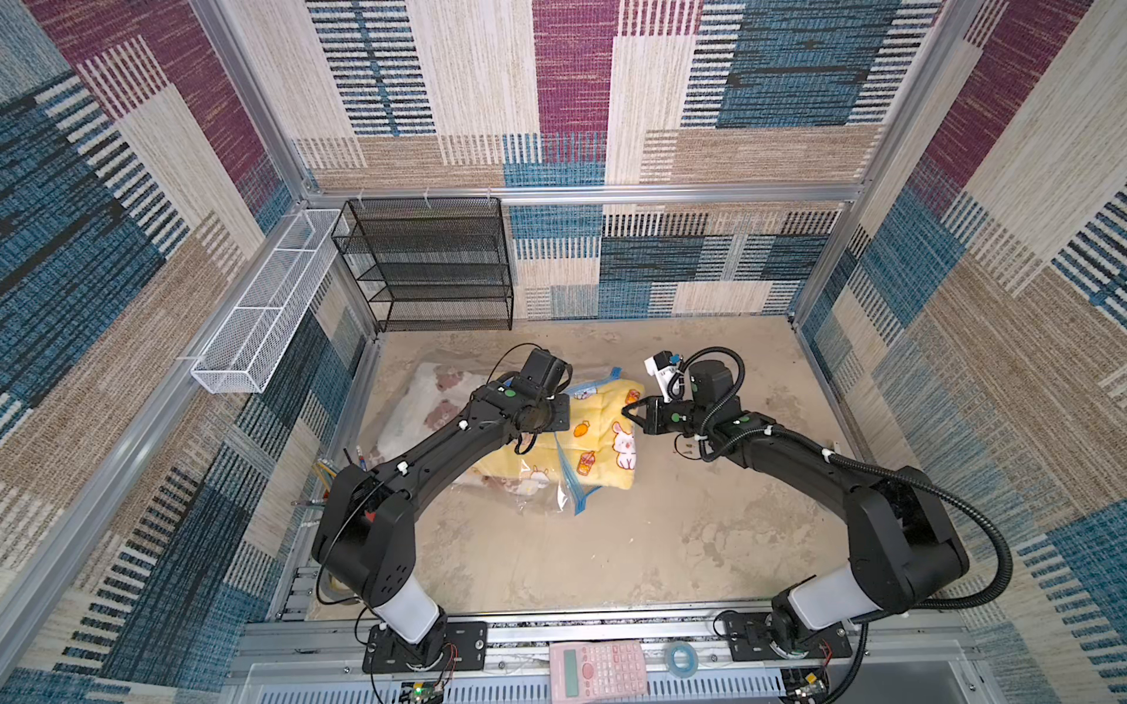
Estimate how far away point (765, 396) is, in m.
1.075
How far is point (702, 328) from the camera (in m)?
1.212
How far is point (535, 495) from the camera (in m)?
0.906
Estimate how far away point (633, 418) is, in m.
0.848
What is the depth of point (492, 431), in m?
0.569
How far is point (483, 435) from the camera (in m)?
0.569
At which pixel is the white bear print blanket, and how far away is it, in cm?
(436, 389), 104.4 cm
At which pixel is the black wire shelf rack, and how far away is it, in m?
(440, 263), 1.119 m
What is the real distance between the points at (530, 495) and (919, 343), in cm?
80.1
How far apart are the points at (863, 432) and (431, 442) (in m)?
0.968
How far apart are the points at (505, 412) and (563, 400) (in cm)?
20.5
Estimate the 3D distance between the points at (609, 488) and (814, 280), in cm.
77.3
